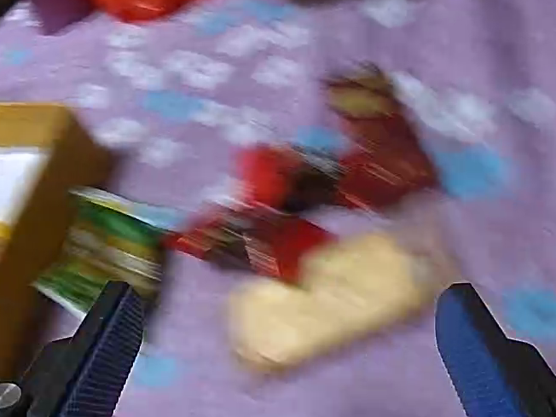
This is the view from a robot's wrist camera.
To make the green packet at (109, 257)'s bounding box enclose the pale cracker pack at (338, 300) as well, do you extend it on the right or left side?
Right.
If the photo is rotated 180 degrees, on which side of the green packet at (109, 257) does the pale cracker pack at (338, 300) appear, right or left?
Left.
